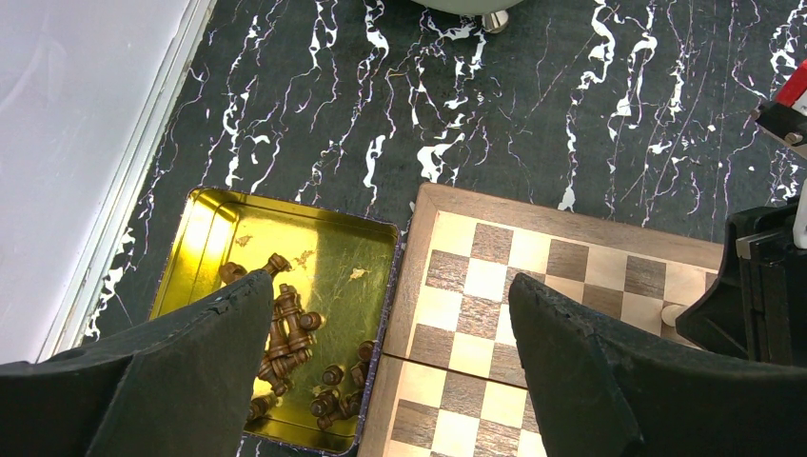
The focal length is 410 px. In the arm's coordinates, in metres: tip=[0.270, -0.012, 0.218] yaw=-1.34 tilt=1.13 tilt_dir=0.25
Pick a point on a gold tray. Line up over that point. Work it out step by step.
Gold tray: pixel (239, 228)
Going straight down, the gripper lands at: (398, 311)
Error right in the image ~ -0.143 m
Error up in the image ~ 0.074 m
Image right, in the arm's axes = (cos(yaw), sin(yaw)) = (cos(-1.34), sin(-1.34)) = (0.229, -0.973)
Image up, in the arm's axes = (-sin(yaw), cos(yaw)) = (0.973, 0.229)
Move = error right * image right + error up * image up = -0.143 * (0.229, -0.973) + 0.074 * (0.973, 0.229) = (0.039, 0.156) m
Goal = tip + move = (0.270, -0.012) + (0.039, 0.156) = (0.309, 0.144) m
Length of the move = sqrt(0.039**2 + 0.156**2) = 0.161 m
Lined up before the move (within 0.02 m)? 0.161 >= 0.02, so no
